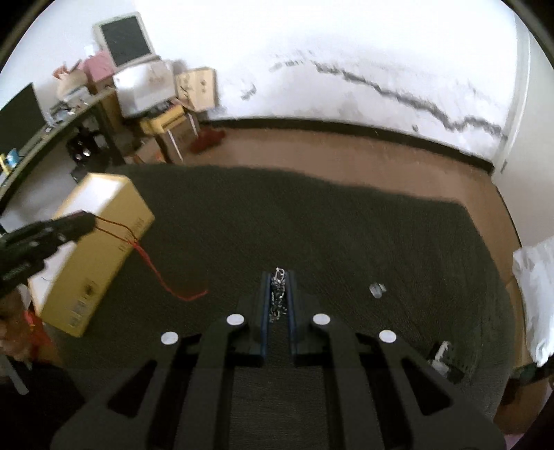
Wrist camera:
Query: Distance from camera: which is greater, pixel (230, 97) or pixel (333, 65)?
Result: pixel (230, 97)
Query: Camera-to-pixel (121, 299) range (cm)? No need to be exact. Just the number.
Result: 27
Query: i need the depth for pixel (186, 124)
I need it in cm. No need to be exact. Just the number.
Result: 133
